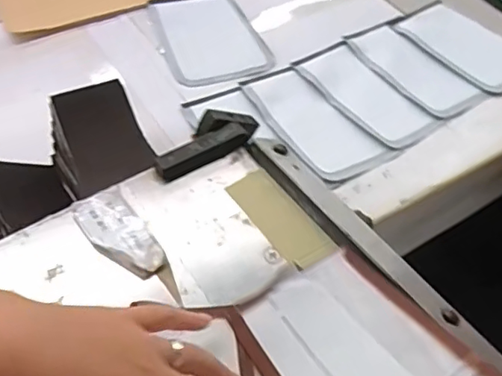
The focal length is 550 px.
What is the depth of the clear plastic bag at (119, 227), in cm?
39.2
